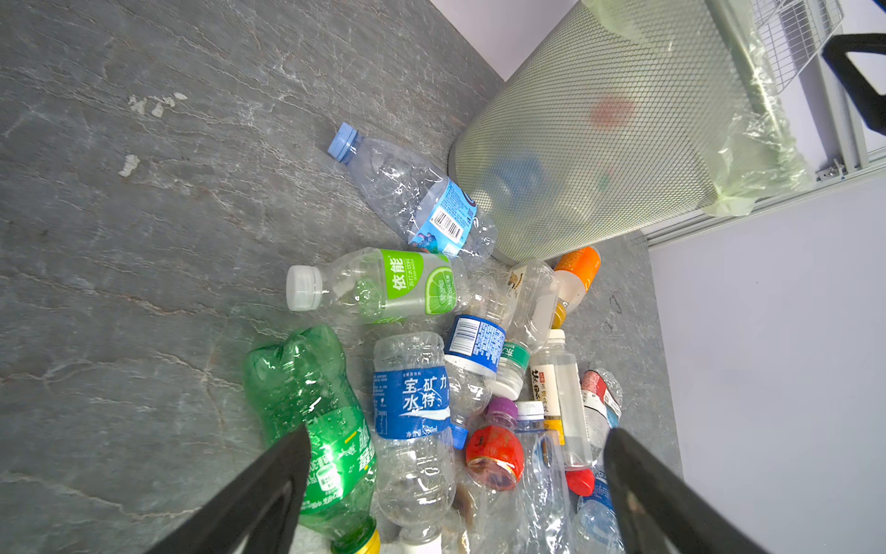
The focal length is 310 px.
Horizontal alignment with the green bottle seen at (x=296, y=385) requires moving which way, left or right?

left

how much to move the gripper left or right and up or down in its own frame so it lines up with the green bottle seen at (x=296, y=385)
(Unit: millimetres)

93 millimetres to the left, 58 millimetres down

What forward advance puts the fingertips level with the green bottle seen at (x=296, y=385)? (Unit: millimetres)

approximately 84 millimetres

